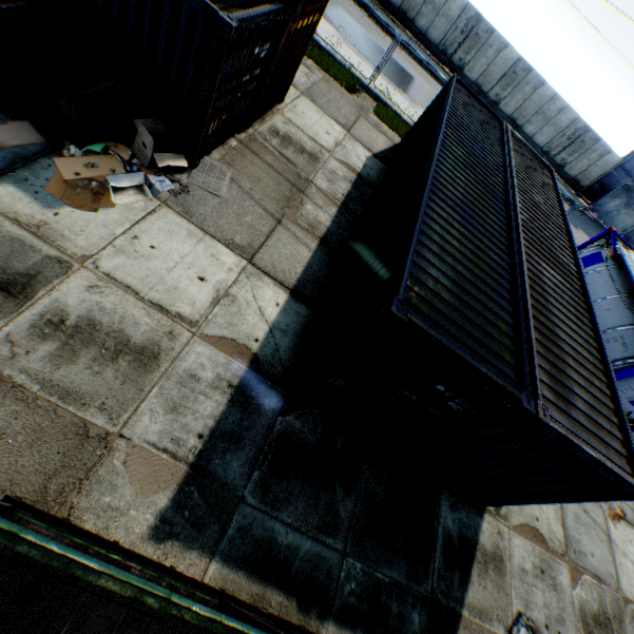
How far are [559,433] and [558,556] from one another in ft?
17.8

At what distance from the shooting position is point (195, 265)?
659 centimetres

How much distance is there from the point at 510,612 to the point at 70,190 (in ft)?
37.3

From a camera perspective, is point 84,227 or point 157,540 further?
point 84,227

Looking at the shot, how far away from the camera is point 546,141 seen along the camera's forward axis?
1007 inches

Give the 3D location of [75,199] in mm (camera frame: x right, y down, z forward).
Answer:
(-4250, -2068, 5985)

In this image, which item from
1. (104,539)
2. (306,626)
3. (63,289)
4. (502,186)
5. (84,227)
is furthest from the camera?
(502,186)

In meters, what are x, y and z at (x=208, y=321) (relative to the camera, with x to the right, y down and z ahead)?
(-1.98, 0.07, 6.19)

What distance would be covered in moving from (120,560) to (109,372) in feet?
7.90

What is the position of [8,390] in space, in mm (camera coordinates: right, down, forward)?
(-3943, 942, 4394)

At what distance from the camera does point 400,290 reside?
4.43 metres

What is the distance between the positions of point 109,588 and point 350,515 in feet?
16.8

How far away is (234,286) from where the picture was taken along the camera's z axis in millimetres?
6811

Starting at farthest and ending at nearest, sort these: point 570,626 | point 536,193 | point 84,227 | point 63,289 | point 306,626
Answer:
point 536,193, point 570,626, point 84,227, point 63,289, point 306,626

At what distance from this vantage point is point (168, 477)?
4.81 meters

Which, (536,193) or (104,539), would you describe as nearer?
(104,539)

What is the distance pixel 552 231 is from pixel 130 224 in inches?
418

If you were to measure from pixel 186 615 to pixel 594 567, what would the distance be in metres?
11.1

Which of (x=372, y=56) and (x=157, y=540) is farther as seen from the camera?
(x=372, y=56)

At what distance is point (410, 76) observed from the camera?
2012cm

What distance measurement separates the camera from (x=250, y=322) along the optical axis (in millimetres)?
6619

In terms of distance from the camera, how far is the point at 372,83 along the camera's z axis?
1583 centimetres

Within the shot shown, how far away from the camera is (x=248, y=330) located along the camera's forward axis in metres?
6.51
